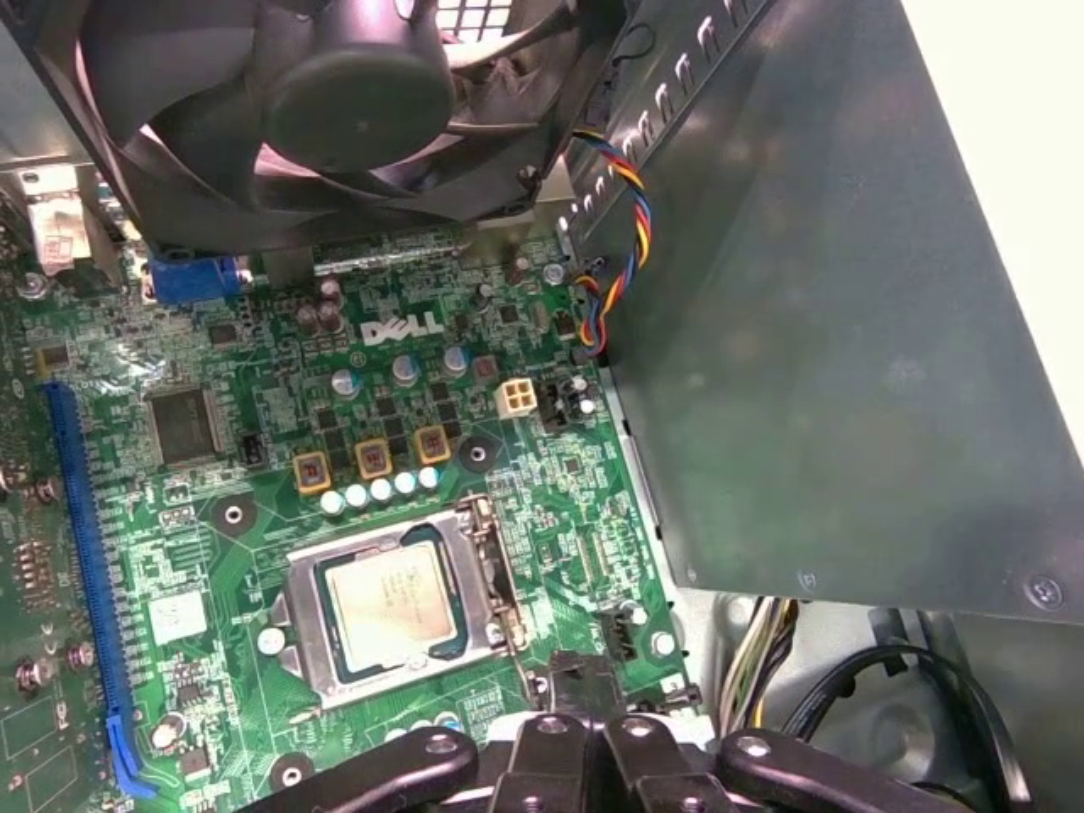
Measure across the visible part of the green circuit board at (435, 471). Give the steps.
True span ≈ 15.9 cm
Opposite edges: (113, 556), (616, 425)
Apparent span = sqrt((616 - 113)^2 + (556 - 425)^2) = 520 px
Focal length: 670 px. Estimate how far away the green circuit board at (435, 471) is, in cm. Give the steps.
Depth = focal length * true span / apparent span = 670 * 15.9 / 520 = 20.5 cm
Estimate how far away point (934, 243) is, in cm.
11.6
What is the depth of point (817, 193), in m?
0.14
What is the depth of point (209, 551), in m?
0.19
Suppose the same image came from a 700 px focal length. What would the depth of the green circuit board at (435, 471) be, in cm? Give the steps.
Depth = focal length * true span / apparent span = 700 * 15.9 / 520 = 21.4 cm
